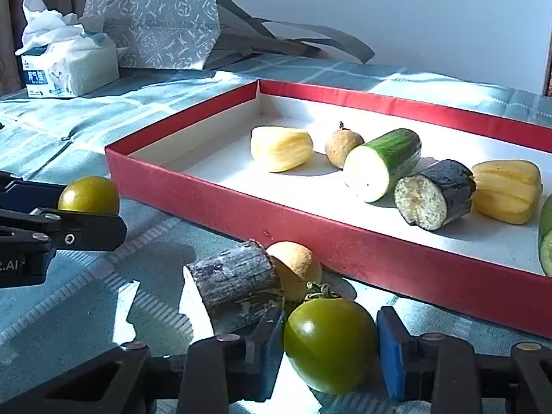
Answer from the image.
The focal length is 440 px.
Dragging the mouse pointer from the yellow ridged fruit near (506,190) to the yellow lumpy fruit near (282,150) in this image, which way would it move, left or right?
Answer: left
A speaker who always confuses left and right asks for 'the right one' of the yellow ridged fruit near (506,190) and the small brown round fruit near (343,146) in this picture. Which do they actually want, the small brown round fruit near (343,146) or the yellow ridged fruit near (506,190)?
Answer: the small brown round fruit
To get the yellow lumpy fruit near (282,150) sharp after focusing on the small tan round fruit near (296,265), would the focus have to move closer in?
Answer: no
